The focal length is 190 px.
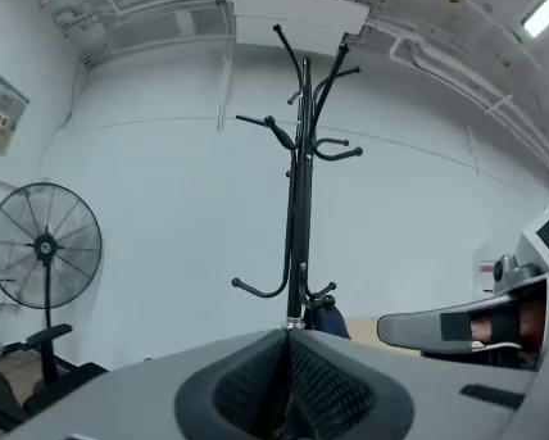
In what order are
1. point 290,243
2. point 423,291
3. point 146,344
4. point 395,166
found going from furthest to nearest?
point 395,166 > point 423,291 > point 146,344 > point 290,243

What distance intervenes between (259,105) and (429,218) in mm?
1862

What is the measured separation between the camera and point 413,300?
1351mm

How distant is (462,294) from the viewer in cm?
139.6

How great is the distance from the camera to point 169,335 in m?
1.17

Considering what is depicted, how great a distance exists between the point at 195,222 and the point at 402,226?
1.67 metres

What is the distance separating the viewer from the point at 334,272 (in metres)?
1.35

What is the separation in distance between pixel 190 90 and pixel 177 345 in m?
2.15

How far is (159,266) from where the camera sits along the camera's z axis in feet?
4.16

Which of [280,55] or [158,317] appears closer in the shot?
[158,317]

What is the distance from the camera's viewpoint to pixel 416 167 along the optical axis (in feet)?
5.29

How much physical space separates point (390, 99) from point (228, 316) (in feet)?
8.60

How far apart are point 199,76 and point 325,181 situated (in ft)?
5.21

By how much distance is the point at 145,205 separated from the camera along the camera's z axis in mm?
1347

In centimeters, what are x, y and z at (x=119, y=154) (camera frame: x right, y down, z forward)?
(-133.2, -58.1, 141.9)

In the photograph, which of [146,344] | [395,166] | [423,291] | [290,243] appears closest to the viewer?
[290,243]

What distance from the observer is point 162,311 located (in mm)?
1204

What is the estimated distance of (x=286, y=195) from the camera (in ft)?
4.74

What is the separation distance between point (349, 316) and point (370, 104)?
79.38 inches

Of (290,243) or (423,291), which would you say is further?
(423,291)

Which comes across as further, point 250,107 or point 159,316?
point 250,107

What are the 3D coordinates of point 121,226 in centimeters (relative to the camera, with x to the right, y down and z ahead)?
(-118.3, 3.1, 130.0)

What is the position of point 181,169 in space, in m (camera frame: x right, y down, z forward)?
(-0.717, -0.392, 1.424)
